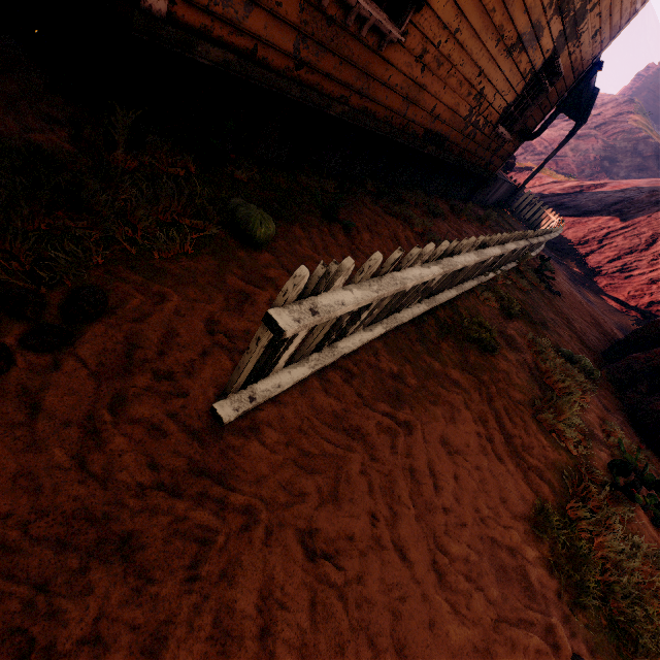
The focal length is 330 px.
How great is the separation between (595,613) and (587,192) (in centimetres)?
2164

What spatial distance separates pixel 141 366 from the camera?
5.78 feet

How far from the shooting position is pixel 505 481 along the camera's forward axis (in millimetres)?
2637

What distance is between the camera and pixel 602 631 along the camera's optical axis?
213 centimetres

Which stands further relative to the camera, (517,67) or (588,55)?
(588,55)

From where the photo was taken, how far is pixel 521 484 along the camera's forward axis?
269 centimetres

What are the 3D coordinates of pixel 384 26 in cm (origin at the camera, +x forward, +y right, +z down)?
(359, 59, -331)

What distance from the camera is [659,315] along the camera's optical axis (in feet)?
33.4

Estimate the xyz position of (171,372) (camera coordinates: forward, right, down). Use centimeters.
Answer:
(181, -87, 24)

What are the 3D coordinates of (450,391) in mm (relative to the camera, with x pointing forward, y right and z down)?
(3027, 1102, 563)

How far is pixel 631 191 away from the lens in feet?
52.5

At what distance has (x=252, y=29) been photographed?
2.87 metres

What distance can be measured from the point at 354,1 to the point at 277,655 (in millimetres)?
4839

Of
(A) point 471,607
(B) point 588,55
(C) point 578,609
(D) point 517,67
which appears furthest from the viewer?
(B) point 588,55

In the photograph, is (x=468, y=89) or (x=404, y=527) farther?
(x=468, y=89)

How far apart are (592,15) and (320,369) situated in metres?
9.00

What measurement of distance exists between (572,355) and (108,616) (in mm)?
6221

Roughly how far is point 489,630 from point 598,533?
1612mm

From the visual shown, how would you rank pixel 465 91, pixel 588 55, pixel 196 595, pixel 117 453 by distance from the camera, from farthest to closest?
pixel 588 55 → pixel 465 91 → pixel 117 453 → pixel 196 595

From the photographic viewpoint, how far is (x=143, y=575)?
1.27 m

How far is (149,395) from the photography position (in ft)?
5.55

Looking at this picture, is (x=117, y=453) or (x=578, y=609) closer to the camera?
(x=117, y=453)

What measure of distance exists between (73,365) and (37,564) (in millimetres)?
803
